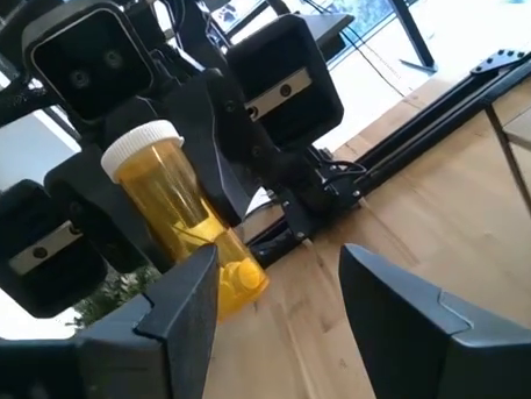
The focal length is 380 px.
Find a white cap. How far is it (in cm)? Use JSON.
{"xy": [157, 130], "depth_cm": 11.4}
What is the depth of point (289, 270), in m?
0.580
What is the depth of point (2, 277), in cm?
16.3
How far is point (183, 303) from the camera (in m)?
0.070
